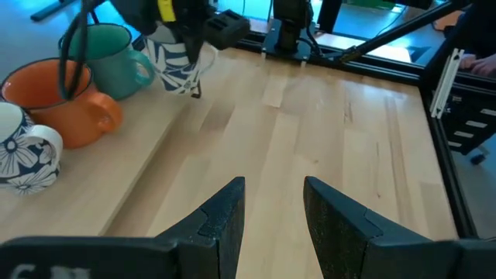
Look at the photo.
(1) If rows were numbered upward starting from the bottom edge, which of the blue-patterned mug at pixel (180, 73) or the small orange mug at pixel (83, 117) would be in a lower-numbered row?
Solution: The small orange mug
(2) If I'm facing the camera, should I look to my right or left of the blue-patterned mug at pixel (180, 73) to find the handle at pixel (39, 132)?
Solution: Right
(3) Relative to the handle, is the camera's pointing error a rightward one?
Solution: Yes
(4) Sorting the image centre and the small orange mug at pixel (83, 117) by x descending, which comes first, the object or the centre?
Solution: The centre
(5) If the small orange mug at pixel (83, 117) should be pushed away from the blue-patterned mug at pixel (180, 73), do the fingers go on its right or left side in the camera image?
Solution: Right
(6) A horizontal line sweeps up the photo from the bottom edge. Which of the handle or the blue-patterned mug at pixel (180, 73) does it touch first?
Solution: The handle
